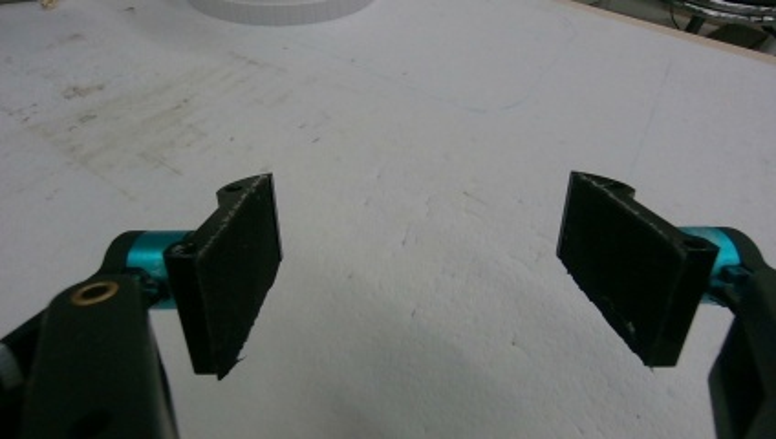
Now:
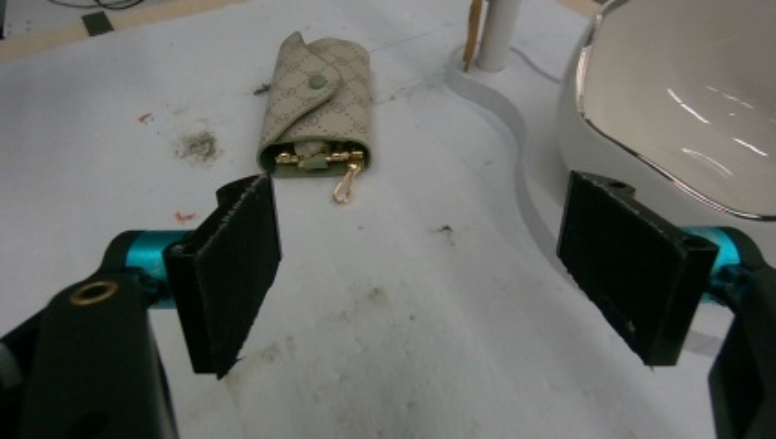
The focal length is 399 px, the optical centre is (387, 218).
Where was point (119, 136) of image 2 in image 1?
out of view
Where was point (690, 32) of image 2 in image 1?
out of view
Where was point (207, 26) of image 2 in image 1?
out of view
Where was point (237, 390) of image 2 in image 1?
out of view
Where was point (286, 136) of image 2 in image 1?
out of view
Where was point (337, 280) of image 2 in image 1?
[44, 36]
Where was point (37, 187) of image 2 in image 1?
out of view
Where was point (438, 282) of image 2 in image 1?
[120, 28]
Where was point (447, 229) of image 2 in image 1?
[130, 10]
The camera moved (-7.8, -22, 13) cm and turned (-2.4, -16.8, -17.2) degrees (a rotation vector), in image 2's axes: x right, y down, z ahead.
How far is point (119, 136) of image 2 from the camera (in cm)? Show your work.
Match in image 1: out of view, so can't triangulate
Depth ≈ 24.9 cm
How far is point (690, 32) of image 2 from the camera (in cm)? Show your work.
Match in image 1: out of view, so can't triangulate
Depth ≈ 18.5 cm
